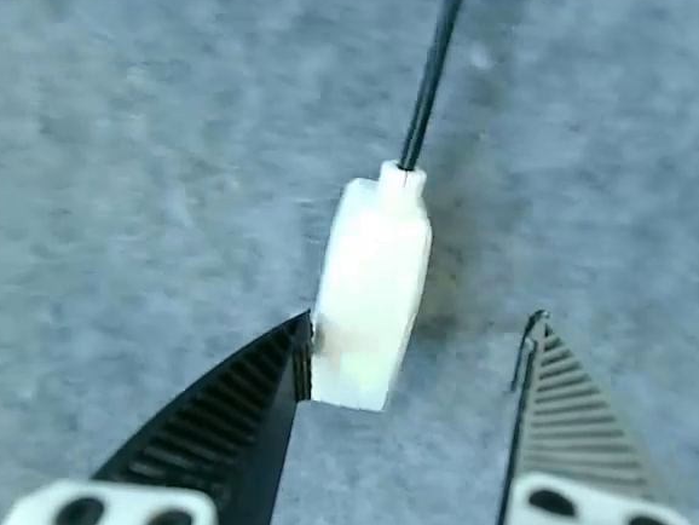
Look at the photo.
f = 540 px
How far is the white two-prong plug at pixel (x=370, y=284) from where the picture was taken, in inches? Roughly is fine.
5
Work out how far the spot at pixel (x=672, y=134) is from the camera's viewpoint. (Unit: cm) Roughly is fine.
12
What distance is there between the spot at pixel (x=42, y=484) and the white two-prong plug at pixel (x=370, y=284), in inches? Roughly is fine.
6
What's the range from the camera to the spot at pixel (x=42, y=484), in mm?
183
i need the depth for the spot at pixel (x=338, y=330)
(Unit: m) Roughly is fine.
0.12
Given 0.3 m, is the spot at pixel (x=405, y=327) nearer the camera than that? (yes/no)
yes
